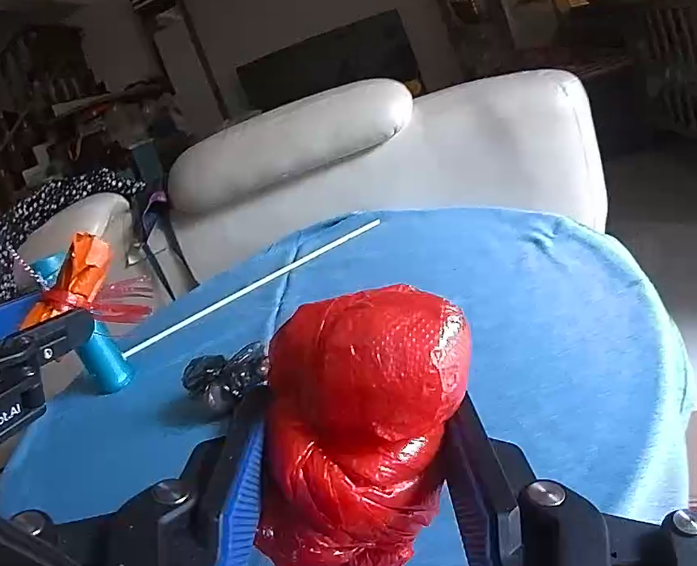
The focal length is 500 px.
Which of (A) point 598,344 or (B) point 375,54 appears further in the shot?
(B) point 375,54

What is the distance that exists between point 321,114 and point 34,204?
0.77 meters

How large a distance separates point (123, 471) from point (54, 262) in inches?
12.78

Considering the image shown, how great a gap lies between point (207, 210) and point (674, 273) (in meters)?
1.48

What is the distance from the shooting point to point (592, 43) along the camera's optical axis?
3266 millimetres

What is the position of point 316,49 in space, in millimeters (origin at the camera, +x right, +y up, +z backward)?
(-323, 2297, -4502)

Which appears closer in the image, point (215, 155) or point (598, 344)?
point (598, 344)

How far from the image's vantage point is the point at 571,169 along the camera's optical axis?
92.7 cm

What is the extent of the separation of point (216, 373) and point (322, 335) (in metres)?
0.45

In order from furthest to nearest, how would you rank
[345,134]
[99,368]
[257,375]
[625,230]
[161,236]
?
[625,230], [161,236], [345,134], [99,368], [257,375]

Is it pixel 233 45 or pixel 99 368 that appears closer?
pixel 99 368

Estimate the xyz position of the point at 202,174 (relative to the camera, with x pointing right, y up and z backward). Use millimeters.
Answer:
(-301, 221, -972)

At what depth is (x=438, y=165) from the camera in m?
0.95

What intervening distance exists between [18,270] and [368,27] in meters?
4.30

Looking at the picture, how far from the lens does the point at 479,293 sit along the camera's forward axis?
0.59m

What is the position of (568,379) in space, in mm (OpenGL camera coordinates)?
(194, -86, -401)

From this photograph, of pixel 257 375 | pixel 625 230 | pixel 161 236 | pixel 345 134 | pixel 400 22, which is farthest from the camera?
pixel 400 22

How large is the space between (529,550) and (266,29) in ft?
16.98

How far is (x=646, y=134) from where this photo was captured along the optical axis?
2.32m

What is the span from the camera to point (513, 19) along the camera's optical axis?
4.02 metres

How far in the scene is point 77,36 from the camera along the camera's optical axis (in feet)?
14.38

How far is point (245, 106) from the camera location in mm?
4776

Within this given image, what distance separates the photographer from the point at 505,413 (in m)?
0.40
